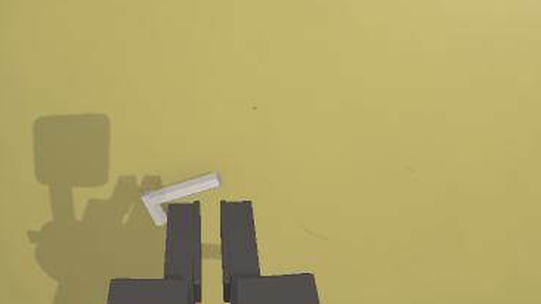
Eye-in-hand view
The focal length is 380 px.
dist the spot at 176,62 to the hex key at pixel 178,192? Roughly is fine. 7cm
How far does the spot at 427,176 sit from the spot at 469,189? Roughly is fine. 3cm
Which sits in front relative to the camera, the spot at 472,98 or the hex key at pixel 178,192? the spot at 472,98
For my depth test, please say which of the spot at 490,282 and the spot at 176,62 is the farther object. the spot at 490,282
